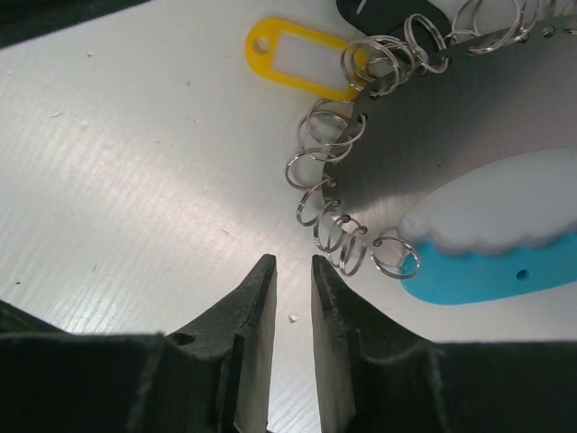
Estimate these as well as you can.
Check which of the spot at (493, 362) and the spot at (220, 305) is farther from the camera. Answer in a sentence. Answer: The spot at (220, 305) lies farther out.
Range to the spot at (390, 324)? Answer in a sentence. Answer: I'd say 8.6 centimeters.
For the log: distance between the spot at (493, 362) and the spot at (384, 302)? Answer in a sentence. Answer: My estimate is 16.5 centimeters.
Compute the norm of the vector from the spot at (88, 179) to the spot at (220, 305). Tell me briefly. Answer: Just about 10.2 centimeters.
